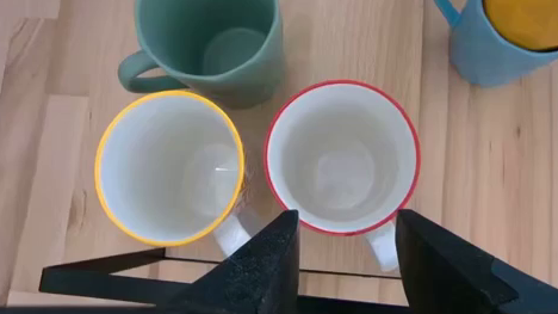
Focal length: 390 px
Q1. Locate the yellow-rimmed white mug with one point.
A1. column 169, row 167

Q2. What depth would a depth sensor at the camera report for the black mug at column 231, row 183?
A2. I don't see the black mug anywhere in the frame.

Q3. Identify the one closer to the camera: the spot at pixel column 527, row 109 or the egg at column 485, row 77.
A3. I can't see the egg here.

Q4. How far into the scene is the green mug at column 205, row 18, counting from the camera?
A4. 31.4 cm

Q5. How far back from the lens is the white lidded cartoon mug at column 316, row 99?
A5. This photo doesn't show any white lidded cartoon mug.

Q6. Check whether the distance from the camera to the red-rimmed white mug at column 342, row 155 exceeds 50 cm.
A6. no

